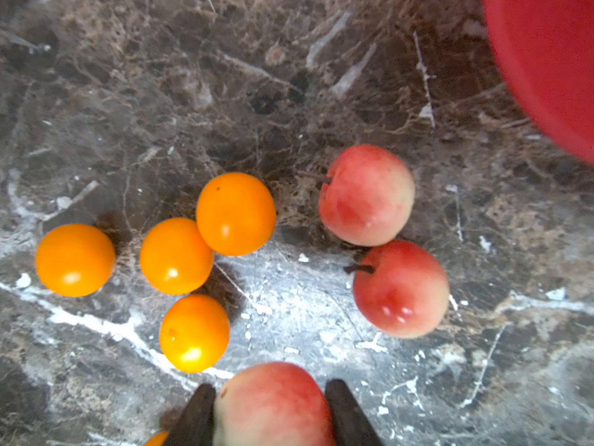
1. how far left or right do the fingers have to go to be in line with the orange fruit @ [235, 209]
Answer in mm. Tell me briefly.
Just about 15 millimeters left.
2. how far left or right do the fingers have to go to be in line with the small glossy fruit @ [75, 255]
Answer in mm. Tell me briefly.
Just about 91 millimeters left.
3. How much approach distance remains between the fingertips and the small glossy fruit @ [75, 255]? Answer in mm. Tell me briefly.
The small glossy fruit @ [75, 255]: 54 millimeters.
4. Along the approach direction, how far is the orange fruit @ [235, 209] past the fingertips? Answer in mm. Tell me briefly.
45 millimeters or so.
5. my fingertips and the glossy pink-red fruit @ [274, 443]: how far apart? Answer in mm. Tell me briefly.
Roughly 23 millimeters.
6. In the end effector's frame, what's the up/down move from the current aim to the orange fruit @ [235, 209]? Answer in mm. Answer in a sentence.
Go 42 millimeters up.
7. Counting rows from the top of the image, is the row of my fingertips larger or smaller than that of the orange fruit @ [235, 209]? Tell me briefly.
The row number is larger for the fingertips.
